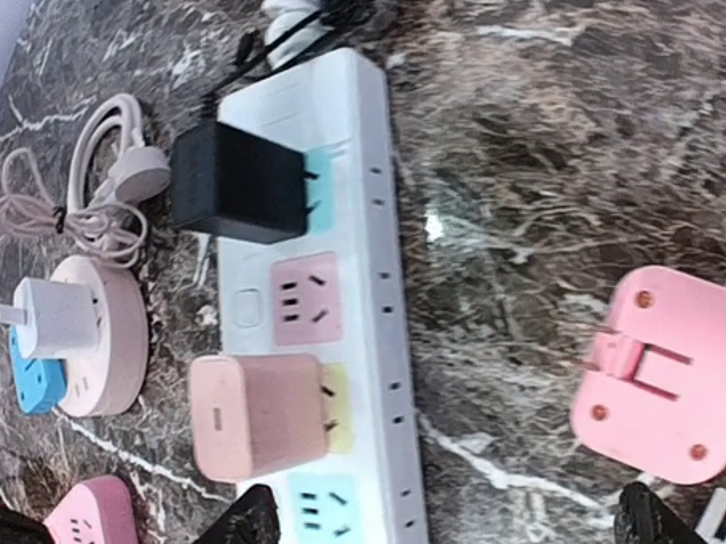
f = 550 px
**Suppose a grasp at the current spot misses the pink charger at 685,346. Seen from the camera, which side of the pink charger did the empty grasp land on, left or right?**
left

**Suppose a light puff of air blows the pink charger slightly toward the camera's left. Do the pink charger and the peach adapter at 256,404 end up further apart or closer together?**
closer together

